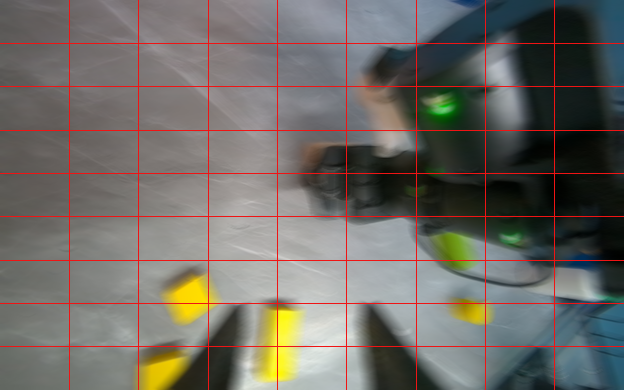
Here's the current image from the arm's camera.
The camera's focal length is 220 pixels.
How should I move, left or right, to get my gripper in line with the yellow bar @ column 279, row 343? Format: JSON {"result": "left"}
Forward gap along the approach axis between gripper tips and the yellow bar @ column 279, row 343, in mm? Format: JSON {"result_mm": 74}
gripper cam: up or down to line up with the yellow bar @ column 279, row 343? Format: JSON {"result": "down"}
